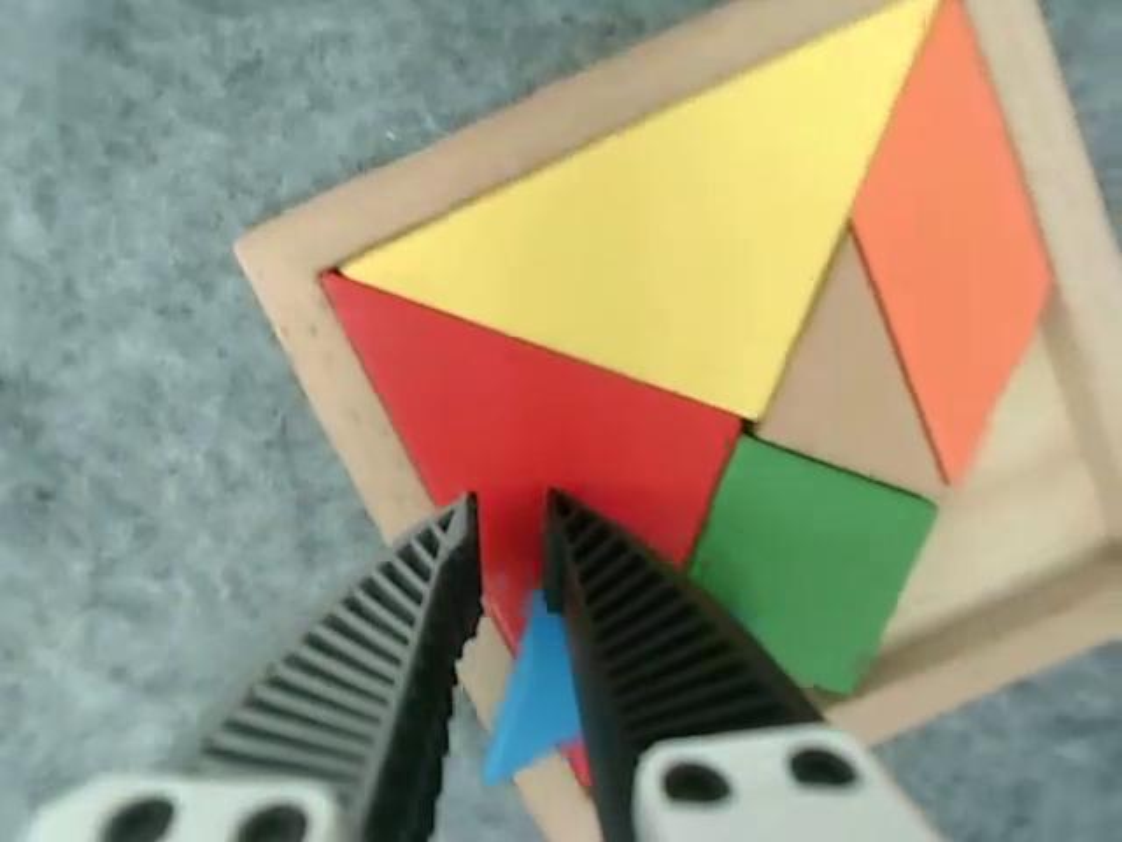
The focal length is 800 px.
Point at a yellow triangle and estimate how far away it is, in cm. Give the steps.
Position in the image: (682, 246)
Opposite edges: (634, 125), (767, 406)
Span in the image = √((767 - 634)² + (406 - 125)²) = 311 px
Real span ≈ 4.5 cm
Distance = focal length × real span / span in the image = 800 × 4.5 / 311 = 11.6 cm
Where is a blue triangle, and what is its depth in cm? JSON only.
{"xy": [533, 693], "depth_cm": 12.4}
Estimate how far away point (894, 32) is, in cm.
10.8
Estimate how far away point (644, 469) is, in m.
0.12
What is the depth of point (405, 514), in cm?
12.2
